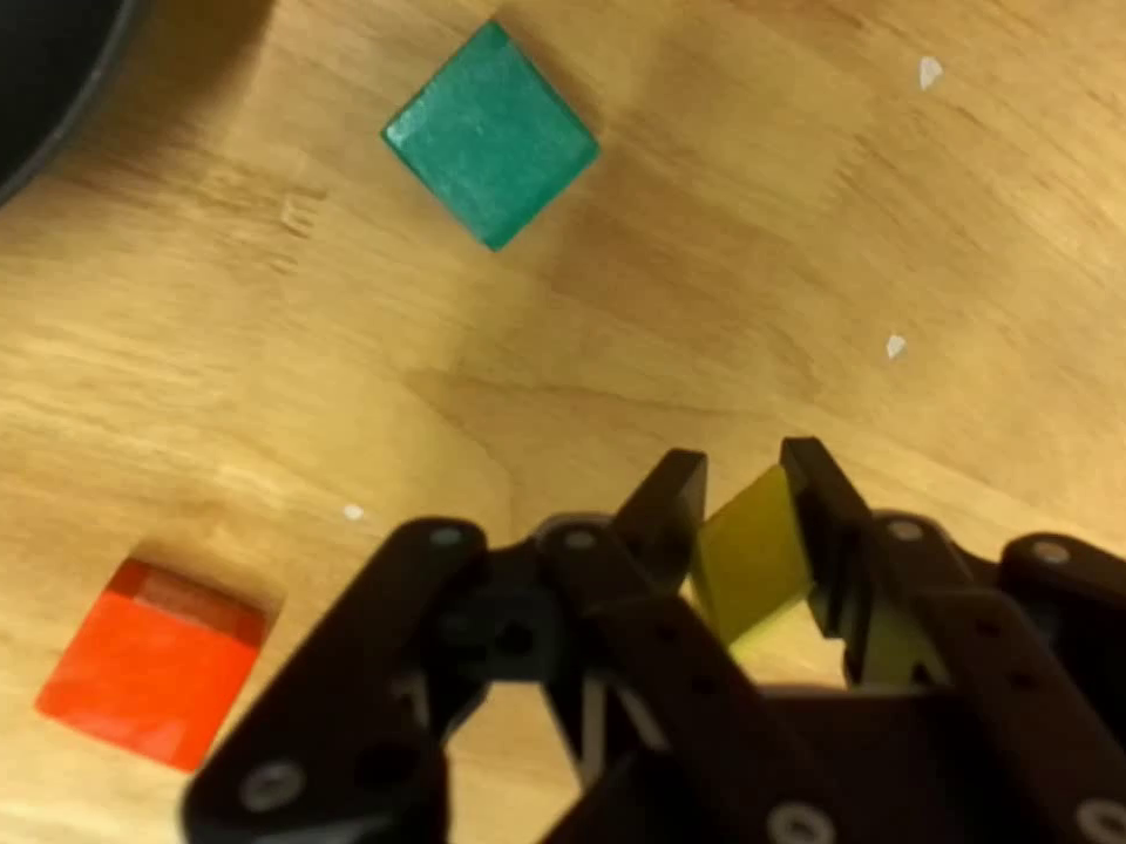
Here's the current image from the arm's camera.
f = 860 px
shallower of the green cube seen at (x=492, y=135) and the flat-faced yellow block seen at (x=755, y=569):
the flat-faced yellow block
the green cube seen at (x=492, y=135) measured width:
34 millimeters
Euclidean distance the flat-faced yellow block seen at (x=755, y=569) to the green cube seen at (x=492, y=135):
102 millimeters
